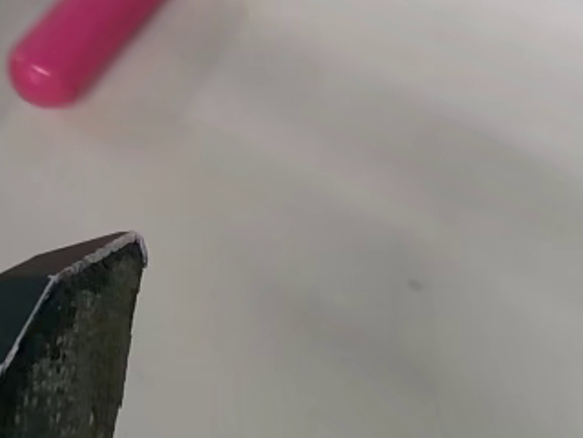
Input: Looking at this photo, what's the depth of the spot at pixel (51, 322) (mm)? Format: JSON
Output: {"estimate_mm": 71}
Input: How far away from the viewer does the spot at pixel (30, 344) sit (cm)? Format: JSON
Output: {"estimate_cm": 6.6}
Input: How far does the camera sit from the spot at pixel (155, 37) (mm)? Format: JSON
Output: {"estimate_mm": 245}
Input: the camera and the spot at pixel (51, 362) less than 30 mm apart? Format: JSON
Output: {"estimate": false}
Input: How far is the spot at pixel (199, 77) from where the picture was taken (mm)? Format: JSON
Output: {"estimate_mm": 234}
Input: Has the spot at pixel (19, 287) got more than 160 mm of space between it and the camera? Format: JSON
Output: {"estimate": false}
